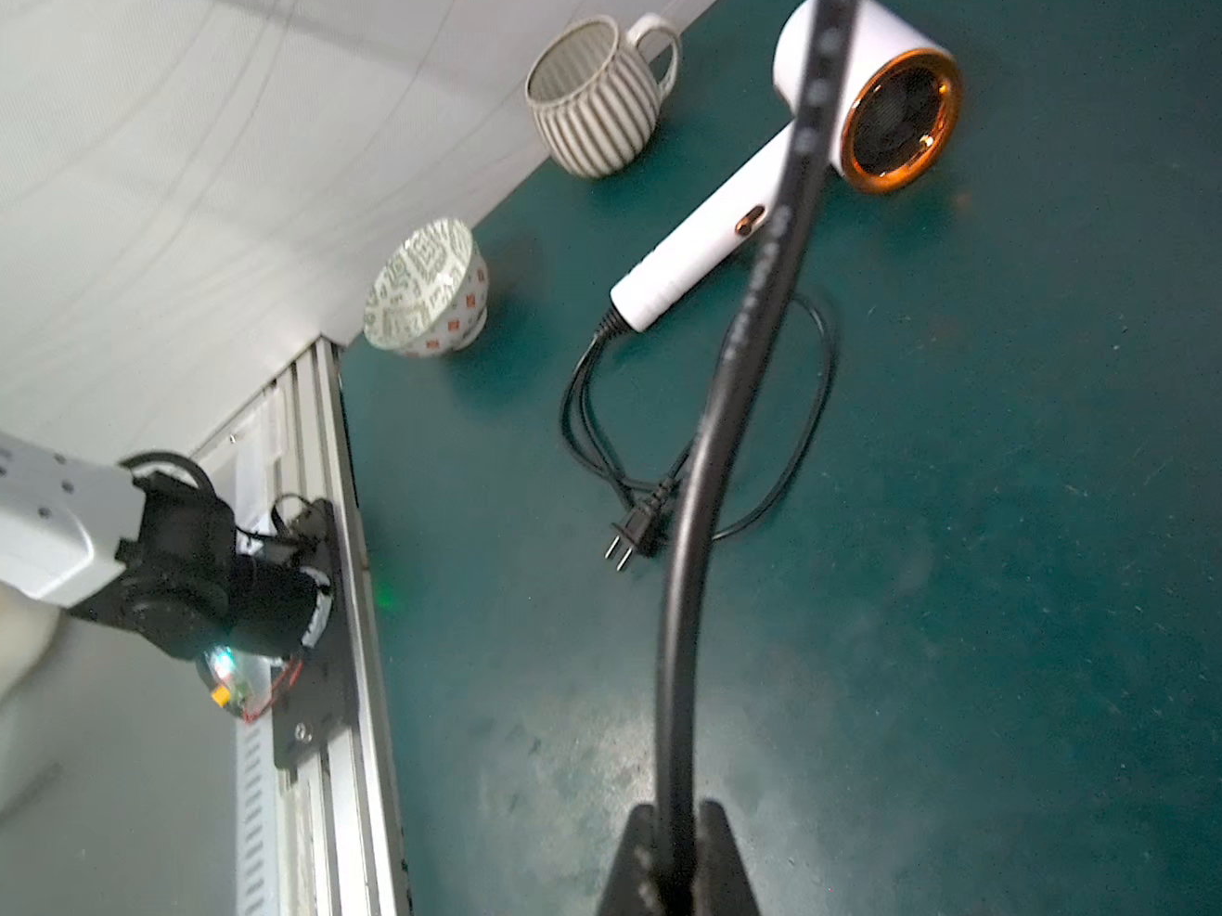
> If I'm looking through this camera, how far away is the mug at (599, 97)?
The mug at (599, 97) sits about 49 centimetres away.
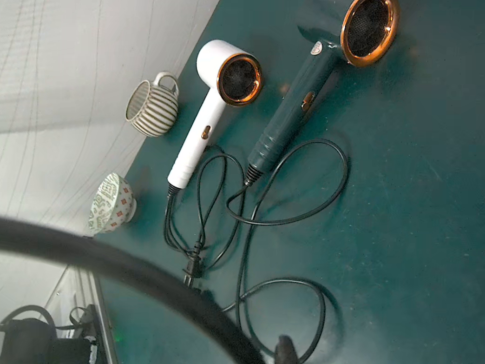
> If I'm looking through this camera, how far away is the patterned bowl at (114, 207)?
The patterned bowl at (114, 207) sits about 60 centimetres away.
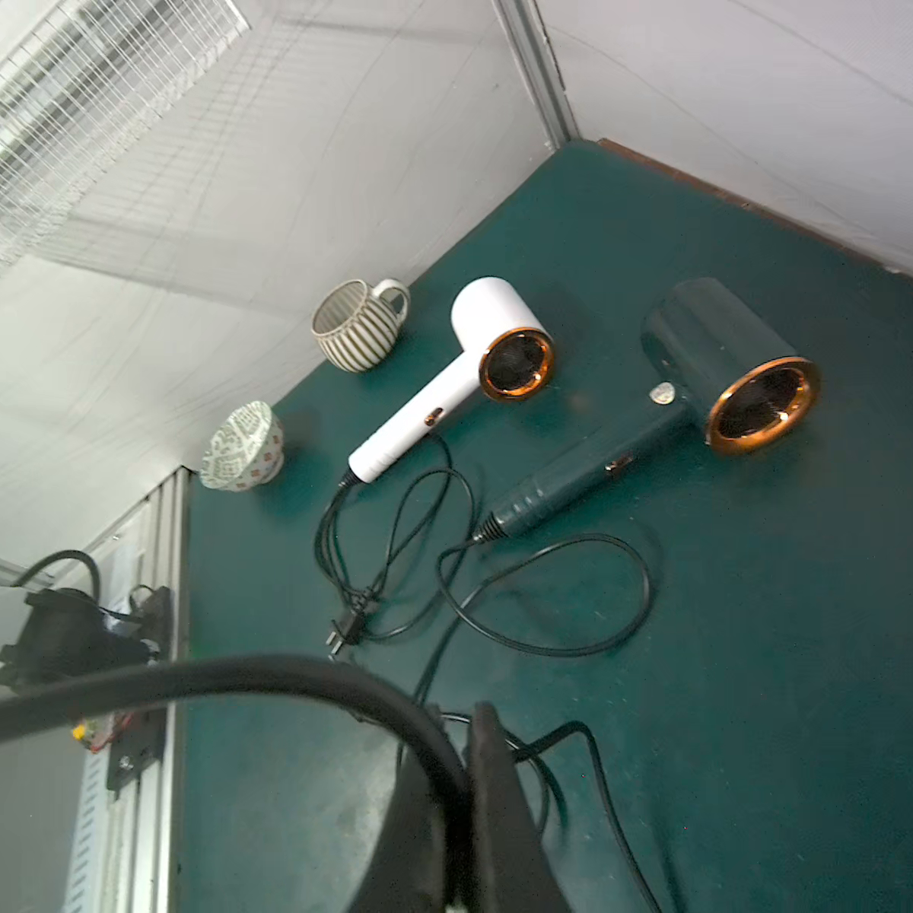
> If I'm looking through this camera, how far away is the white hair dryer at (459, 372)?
The white hair dryer at (459, 372) sits about 51 centimetres away.
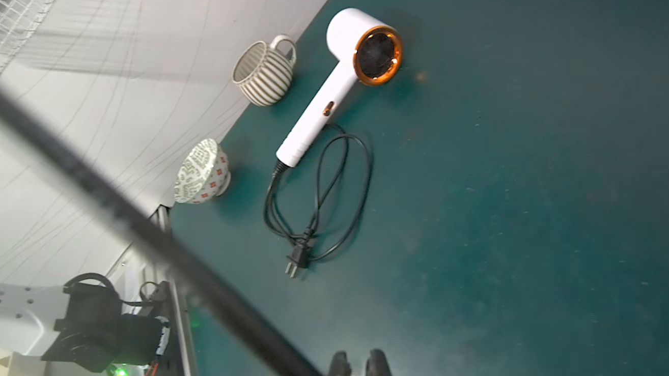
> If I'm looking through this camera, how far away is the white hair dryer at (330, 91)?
The white hair dryer at (330, 91) sits about 51 centimetres away.
